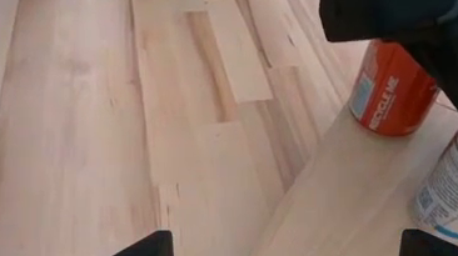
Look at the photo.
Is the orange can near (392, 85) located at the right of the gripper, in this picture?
yep
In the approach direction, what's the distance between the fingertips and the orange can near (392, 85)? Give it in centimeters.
about 21.0 cm
